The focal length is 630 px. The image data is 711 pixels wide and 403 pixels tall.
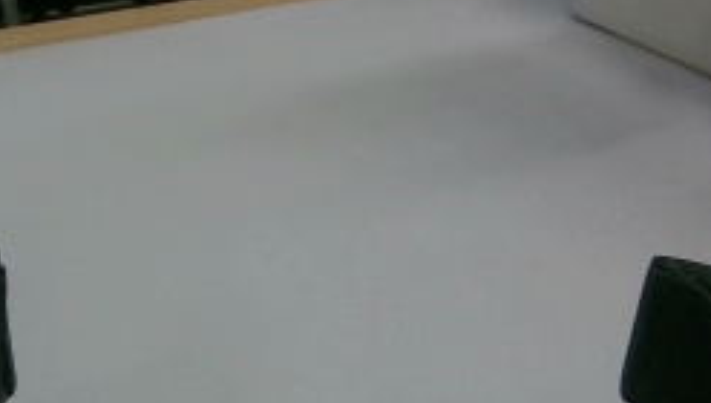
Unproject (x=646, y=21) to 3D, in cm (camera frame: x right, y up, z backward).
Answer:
(18.9, 11.8, -45.8)

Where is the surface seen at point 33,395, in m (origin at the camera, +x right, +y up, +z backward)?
(-0.099, -0.060, -0.177)

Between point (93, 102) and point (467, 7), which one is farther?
point (467, 7)

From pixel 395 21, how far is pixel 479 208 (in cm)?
23.0

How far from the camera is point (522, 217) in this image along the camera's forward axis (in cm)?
28.7

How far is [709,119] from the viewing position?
1.276 feet

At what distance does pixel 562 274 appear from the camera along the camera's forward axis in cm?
25.8

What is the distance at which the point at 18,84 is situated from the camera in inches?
13.38

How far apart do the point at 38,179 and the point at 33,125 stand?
0.175 feet

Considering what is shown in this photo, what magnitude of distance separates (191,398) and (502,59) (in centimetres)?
32.5

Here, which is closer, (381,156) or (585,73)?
(381,156)

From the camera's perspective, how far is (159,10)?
506mm

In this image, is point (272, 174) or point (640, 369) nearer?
point (640, 369)

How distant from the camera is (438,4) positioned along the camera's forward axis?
20.24 inches

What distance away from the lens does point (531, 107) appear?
1.244ft

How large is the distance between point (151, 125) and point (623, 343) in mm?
235

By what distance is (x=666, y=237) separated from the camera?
0.288 m
